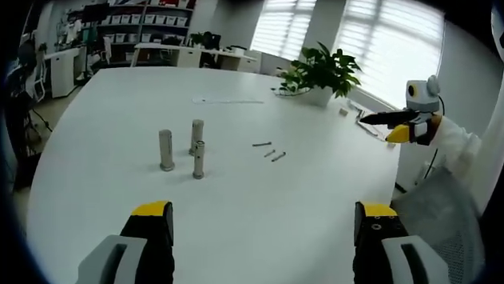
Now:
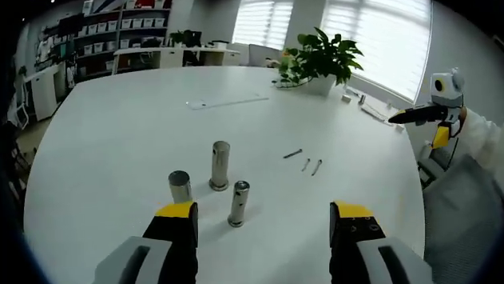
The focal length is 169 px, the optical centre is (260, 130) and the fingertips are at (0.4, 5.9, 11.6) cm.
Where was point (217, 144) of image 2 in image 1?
[195, 120]
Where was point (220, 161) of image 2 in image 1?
[196, 134]
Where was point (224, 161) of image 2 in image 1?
[199, 133]
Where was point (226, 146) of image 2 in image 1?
[201, 121]
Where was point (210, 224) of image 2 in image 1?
[178, 174]
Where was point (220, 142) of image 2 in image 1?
[198, 120]
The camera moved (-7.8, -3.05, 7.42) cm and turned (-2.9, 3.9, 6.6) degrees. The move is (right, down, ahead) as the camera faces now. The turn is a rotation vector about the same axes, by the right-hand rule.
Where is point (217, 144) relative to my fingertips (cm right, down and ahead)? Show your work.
Same point in image 1: (195, 120)
Lens distortion: too large to triangulate
Estimated depth: about 18.5 cm
Right of the camera = (x - centre x) * depth / focal length = (217 - 260) * 18.5 / 169 = -4.7 cm
Down from the camera = (y - centre y) * depth / focal length = (144 - 130) * 18.5 / 169 = 1.5 cm
From the fingertips = (right, down, depth) - fingertips = (-4.7, 1.5, 18.5) - (0.4, 5.9, 11.6) = (-5.1, -4.4, 6.9) cm
Between the fingers? no
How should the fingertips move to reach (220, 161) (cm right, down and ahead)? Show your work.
Same point in image 1: (196, 134)
Lens distortion: too large to triangulate
Estimated depth: about 18.7 cm
Right of the camera = (x - centre x) * depth / focal length = (220 - 260) * 18.7 / 169 = -4.4 cm
Down from the camera = (y - centre y) * depth / focal length = (161 - 130) * 18.7 / 169 = 3.4 cm
From the fingertips = (right, down, depth) - fingertips = (-4.4, 3.4, 18.7) - (0.4, 5.9, 11.6) = (-4.8, -2.5, 7.1) cm
Between the fingers? no
